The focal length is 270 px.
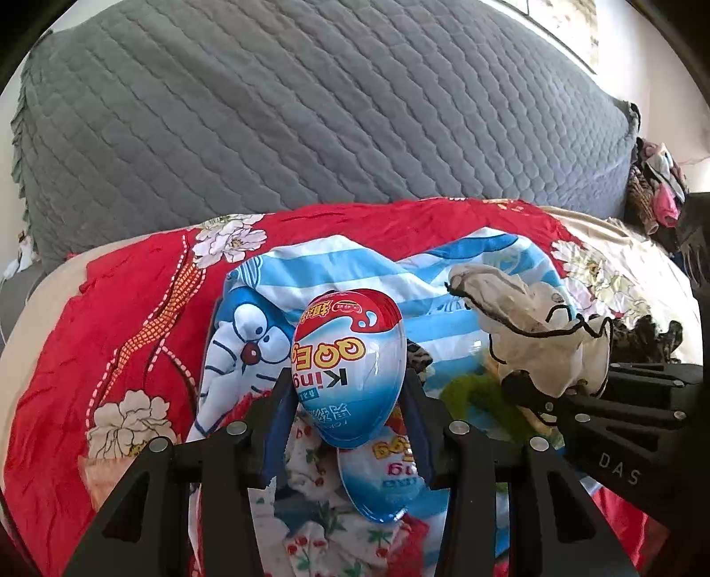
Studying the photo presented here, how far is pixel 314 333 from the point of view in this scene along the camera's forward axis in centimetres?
10.0

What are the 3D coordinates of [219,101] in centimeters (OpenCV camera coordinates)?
(-20.8, -32.1, 31.0)

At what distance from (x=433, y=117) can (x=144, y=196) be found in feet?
1.79

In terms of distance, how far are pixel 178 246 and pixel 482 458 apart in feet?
1.23

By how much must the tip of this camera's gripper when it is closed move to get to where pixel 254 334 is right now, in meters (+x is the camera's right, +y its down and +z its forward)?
(-0.070, -0.013, 0.060)

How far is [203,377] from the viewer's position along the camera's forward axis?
0.496ft

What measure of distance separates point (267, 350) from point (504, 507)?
7.92 inches

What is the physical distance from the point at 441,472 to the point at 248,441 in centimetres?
5.7

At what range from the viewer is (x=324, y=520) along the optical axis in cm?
9.5

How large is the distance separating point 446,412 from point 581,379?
0.273 feet

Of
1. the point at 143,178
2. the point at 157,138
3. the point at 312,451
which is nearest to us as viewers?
the point at 312,451

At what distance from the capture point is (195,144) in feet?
1.10

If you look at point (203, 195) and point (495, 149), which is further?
point (495, 149)

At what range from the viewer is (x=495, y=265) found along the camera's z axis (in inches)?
9.16

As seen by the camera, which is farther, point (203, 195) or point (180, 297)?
point (203, 195)

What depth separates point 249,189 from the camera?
0.41 metres

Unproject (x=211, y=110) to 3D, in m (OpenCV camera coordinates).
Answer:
(-0.222, -0.307, 0.314)

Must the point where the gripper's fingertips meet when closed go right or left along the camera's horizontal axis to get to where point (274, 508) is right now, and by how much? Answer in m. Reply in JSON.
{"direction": "left", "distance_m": 0.034}

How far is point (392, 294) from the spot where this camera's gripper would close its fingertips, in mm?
92

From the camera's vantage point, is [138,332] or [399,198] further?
[399,198]

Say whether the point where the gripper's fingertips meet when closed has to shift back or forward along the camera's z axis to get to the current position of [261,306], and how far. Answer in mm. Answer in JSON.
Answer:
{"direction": "forward", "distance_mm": 60}

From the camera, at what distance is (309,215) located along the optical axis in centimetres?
36.4

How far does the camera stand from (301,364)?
9.7 cm

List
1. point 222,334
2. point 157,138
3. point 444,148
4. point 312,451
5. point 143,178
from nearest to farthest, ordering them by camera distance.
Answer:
point 312,451
point 222,334
point 157,138
point 143,178
point 444,148

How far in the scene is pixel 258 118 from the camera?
1.139 ft

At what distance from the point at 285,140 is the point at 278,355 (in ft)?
1.17

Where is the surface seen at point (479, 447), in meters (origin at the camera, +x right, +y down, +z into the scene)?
(0.037, 0.042, 0.066)
